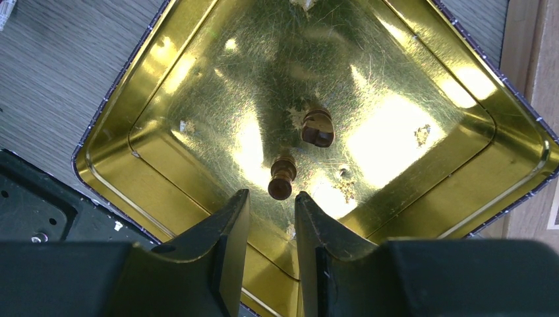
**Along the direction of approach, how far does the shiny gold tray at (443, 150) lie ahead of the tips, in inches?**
1.2

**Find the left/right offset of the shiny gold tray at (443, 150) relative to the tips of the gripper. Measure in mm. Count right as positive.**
+102

